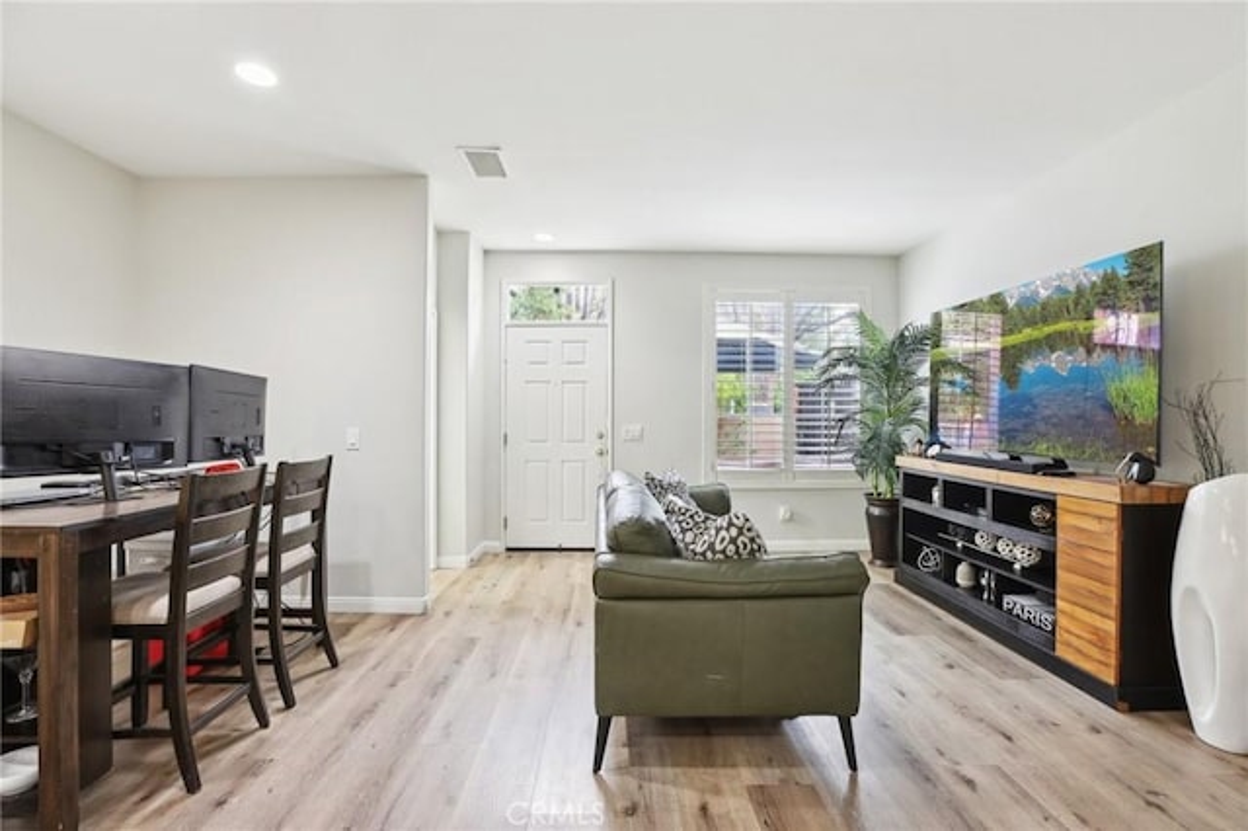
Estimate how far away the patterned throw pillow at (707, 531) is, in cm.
222.9
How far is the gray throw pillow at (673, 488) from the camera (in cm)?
374.1
